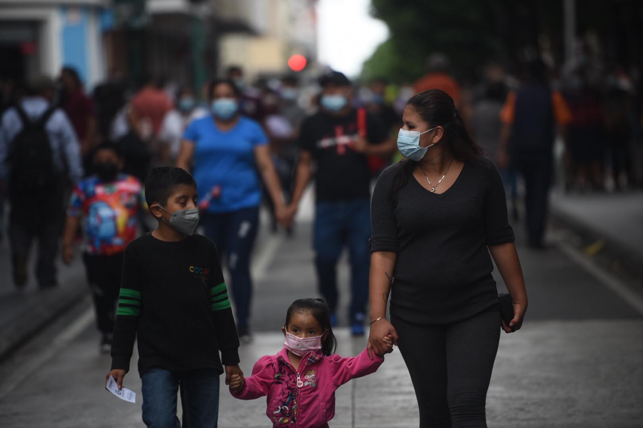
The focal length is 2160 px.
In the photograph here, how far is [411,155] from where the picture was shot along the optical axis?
8641mm

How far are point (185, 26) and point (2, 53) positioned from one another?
82.3ft

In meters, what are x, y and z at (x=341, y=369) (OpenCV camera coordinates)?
(0.08, 0.63, 8.76)

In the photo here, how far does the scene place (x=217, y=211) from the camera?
52.0 ft

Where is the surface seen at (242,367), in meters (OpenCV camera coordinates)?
(-0.53, 1.03, 14.42)

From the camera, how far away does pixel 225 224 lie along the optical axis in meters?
16.0

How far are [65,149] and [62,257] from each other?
503 centimetres

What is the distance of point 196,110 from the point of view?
3469cm

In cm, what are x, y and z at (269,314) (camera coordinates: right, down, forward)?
(-44, 86, 1841)

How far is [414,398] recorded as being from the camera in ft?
41.1

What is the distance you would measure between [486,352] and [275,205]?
27.5ft

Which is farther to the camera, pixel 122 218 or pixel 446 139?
pixel 122 218

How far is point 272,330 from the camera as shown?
17.1 meters

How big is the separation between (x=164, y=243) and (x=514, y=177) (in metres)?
21.8

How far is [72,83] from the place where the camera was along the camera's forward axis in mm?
26266

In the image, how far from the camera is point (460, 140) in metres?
8.73

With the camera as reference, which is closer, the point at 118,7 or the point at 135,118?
the point at 135,118

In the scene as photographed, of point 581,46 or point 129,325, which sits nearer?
point 129,325

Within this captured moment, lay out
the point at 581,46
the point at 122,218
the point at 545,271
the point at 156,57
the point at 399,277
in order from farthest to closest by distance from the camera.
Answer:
the point at 156,57
the point at 581,46
the point at 545,271
the point at 122,218
the point at 399,277

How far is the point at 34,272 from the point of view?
22.6 metres

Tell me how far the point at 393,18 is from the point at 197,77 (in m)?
32.3

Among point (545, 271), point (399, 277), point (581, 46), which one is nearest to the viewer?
point (399, 277)

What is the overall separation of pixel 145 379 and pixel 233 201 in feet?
23.8
